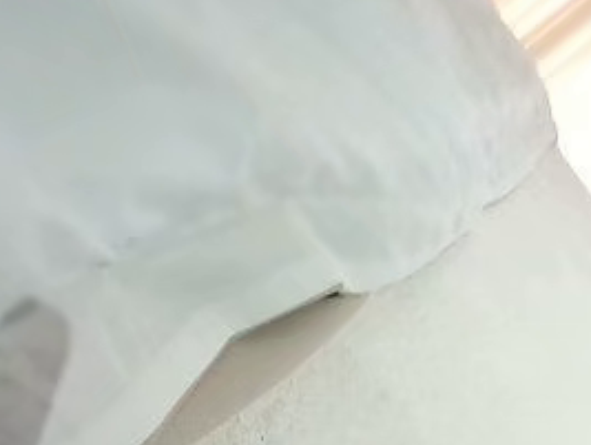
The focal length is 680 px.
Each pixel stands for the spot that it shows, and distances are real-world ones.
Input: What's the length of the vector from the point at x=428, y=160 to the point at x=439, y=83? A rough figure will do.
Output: 9 cm
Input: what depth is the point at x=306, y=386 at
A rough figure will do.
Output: 23 cm
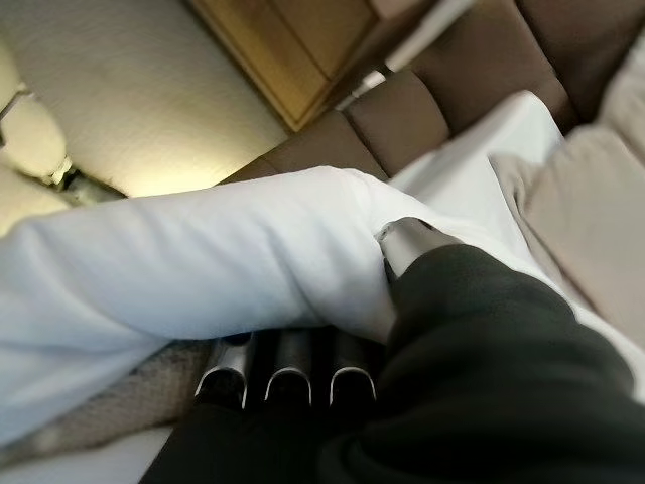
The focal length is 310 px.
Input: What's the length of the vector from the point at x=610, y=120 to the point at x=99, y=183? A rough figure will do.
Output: 79 cm
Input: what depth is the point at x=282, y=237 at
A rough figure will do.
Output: 8 cm
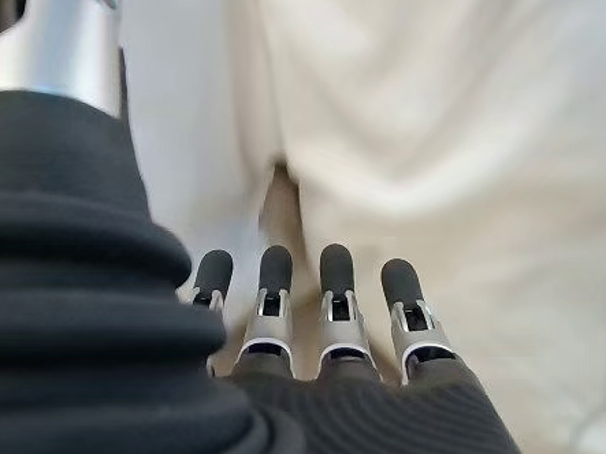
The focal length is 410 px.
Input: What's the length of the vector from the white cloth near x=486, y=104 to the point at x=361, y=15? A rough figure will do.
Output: 7 cm
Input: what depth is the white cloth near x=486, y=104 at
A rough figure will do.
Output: 18 cm
